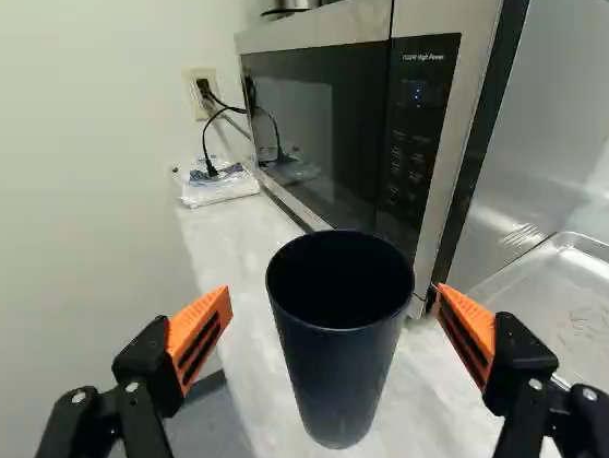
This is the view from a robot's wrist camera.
Which of these two is further from the camera: the plastic packet at x=214, y=183, the point at x=475, y=306? Reply in plain English.
That's the plastic packet at x=214, y=183.

Going by depth from the camera, is the point at x=243, y=259 the nearer one relative to the microwave at x=441, y=103? Write 1 for yes and 0 for no.
0

Is it the dark cup at x=338, y=343 or the point at x=126, y=103 that's farther from the camera? Reply in plain English.
The more distant is the point at x=126, y=103.

